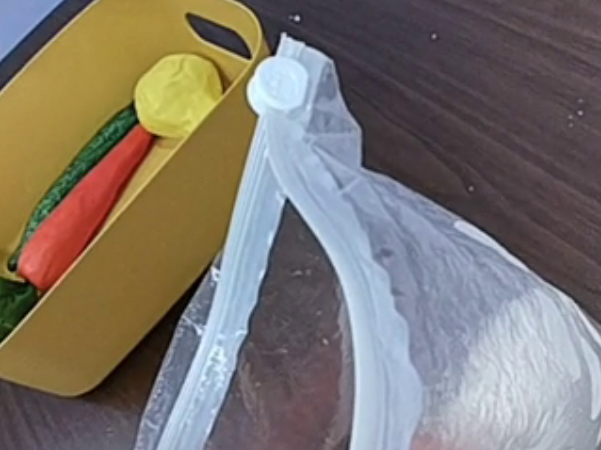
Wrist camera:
* **measured depth of the surface at (48, 113):** 51.7 cm
* **true distance the surface at (564, 283) to the surface at (48, 113):** 42.8 cm
* **depth diff the surface at (127, 95) - the surface at (113, 428):** 13.0 cm
* **depth at the surface at (144, 377):** 44.1 cm
